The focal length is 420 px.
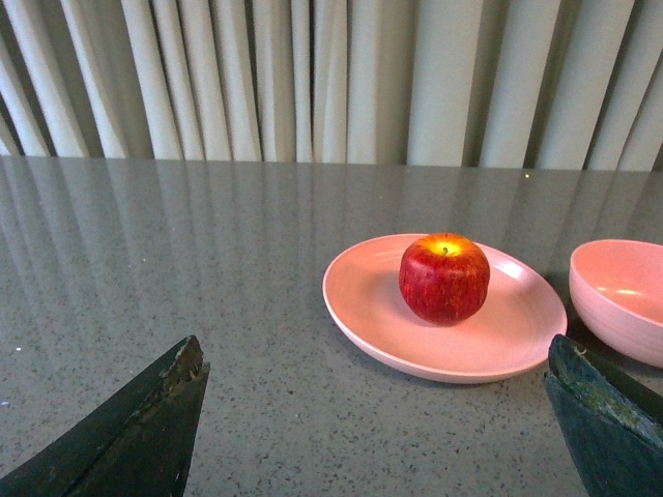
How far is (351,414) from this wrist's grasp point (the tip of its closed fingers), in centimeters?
18.0

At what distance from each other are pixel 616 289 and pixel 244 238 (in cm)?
37.7

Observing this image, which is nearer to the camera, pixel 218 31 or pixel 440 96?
pixel 218 31

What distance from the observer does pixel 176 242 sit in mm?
464

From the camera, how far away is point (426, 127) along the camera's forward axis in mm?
697

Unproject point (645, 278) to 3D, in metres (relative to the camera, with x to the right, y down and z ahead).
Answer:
(0.280, 0.021, 0.365)

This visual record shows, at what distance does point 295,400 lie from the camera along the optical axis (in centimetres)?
27.2

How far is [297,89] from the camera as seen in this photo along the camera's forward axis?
0.657 metres

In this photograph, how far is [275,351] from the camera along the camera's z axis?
31.3 centimetres

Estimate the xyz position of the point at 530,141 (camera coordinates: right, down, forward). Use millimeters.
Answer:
(353, -200, 726)

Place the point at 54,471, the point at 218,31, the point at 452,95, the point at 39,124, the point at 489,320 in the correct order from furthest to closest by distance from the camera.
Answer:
the point at 39,124 > the point at 452,95 > the point at 218,31 > the point at 489,320 > the point at 54,471

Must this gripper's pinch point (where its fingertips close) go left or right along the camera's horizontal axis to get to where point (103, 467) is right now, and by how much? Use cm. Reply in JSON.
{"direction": "left", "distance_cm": 4.4}

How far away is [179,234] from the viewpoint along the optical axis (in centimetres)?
48.2

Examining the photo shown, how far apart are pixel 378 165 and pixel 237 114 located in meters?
0.253

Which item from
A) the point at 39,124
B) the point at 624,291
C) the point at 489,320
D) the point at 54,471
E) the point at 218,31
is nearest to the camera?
the point at 54,471

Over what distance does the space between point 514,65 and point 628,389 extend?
2.250ft

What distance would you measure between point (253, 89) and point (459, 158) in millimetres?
371

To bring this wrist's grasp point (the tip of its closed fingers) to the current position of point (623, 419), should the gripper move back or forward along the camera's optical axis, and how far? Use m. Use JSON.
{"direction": "back", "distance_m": 0.026}

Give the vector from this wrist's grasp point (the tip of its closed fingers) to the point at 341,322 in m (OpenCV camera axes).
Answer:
(-0.001, 0.029, 0.205)

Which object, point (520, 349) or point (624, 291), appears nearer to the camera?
point (520, 349)

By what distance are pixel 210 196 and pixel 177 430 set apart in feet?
1.767

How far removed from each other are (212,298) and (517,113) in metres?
0.580

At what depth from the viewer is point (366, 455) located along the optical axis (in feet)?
0.782

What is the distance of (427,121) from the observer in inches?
27.20

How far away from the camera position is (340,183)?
0.647 m

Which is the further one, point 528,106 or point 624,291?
point 528,106

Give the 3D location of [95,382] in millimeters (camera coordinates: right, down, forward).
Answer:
(-163, 89, 283)
